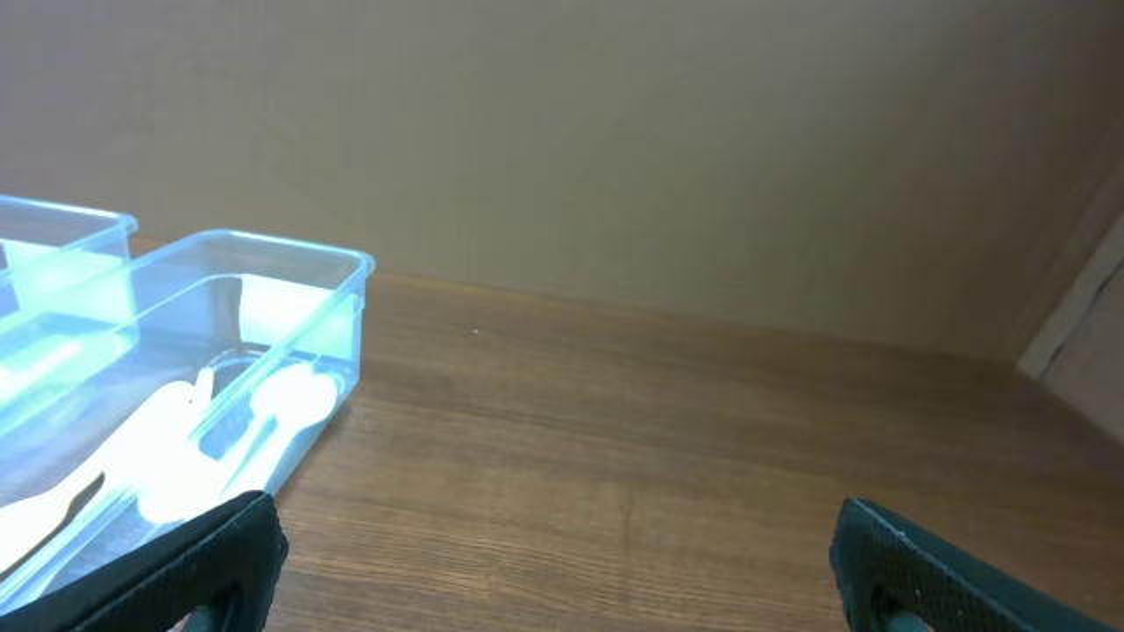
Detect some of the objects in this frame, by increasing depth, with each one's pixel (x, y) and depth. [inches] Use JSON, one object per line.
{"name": "white plastic spoon", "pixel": [60, 504], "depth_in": 11.6}
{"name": "white plastic spoon", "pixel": [309, 402], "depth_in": 14.3}
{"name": "clear plastic container", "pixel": [195, 373], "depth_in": 16.4}
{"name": "clear plastic container", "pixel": [46, 248], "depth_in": 16.5}

